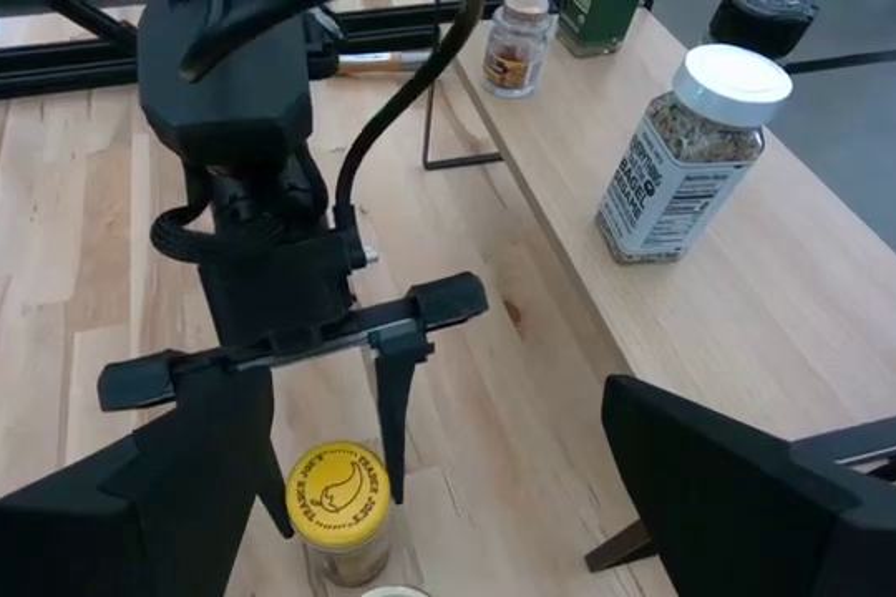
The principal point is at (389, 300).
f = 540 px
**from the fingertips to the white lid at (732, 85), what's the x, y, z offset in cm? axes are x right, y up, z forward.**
[13.3, 11.0, 11.4]

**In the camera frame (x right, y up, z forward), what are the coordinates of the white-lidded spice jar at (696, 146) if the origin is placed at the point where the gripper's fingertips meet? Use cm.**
[12.6, 8.9, 13.0]

